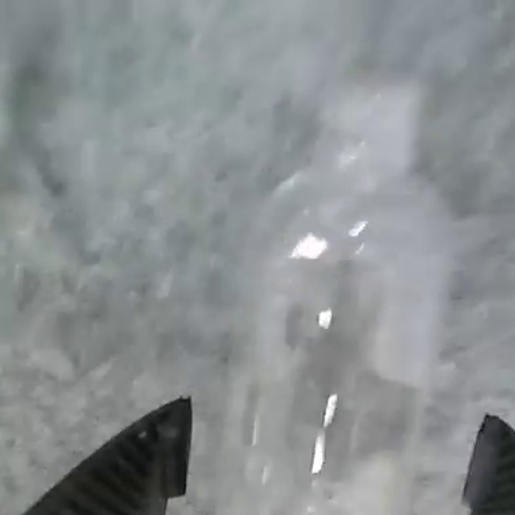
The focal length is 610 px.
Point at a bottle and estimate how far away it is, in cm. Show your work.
Pixel: (348, 290)
Edges: (246, 355), (428, 380)
Size in the image = √((428 - 246)² + (380 - 355)²) = 184 px
Actual size ≈ 4.8 cm
Depth = focal length · actual size / size in the image = 610 · 4.8 / 184 = 15.9 cm
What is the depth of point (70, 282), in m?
0.136
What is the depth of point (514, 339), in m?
0.158
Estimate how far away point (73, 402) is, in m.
0.143
